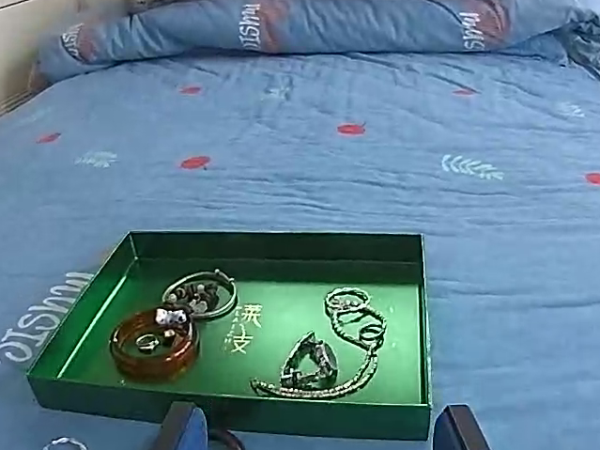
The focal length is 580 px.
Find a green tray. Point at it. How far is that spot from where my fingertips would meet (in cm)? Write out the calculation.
Where the fingertips would meet: pixel (324, 425), depth ≈ 12.9 cm
Green tray: pixel (283, 271), depth ≈ 55.1 cm
Ahead = object depth − fingertip depth = 55.1 − 12.9 = 42.2 cm
Right of the fingertips ≈ -3.6 cm
Down from the fingertips ≈ -3.1 cm
Straight-line distance = √(ahead² + right² + down²) = √(42.2² + (-3.6)² + (-3.1)²) = 42.5 cm
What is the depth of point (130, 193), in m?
0.738
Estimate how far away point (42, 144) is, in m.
0.962
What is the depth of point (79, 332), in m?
0.474
